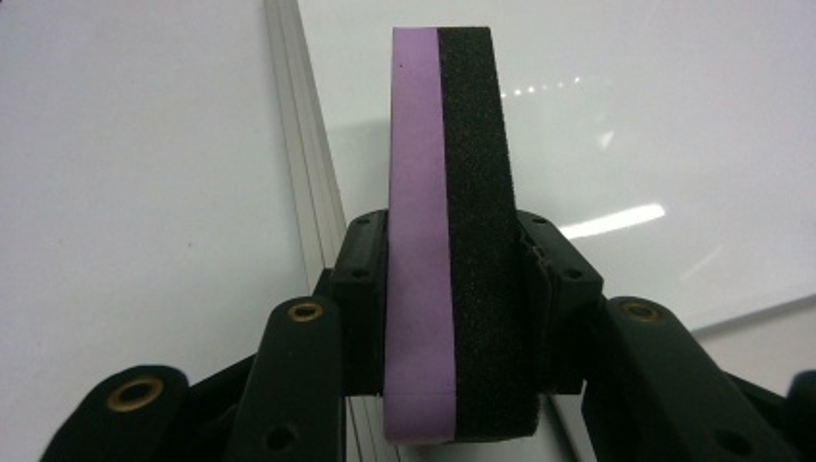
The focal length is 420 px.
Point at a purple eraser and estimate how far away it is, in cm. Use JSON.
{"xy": [420, 360], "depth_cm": 8.1}
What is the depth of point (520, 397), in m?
0.079
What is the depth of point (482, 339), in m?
0.083
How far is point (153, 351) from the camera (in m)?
0.148
